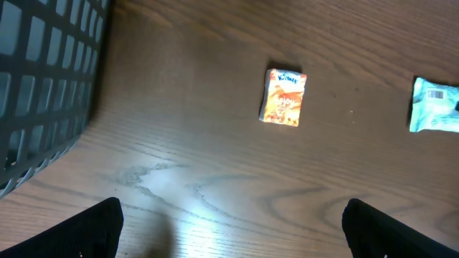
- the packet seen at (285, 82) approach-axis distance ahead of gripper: 9.2in
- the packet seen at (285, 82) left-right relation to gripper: Right
